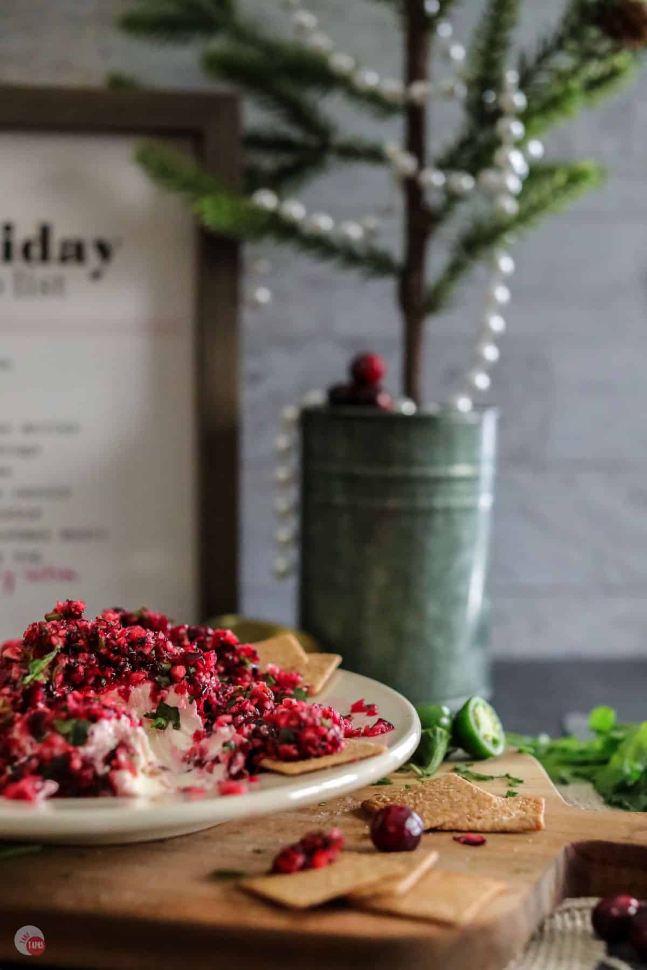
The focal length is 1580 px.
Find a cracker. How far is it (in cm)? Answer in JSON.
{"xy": [463, 807], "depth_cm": 51.9}
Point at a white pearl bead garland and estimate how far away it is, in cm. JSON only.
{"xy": [502, 208], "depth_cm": 73.3}
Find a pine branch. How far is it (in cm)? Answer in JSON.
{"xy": [253, 217], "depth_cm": 73.9}
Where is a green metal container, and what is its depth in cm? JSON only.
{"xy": [399, 546], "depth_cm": 71.5}
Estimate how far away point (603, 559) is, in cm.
90.7
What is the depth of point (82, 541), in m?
0.79
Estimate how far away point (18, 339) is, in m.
0.78
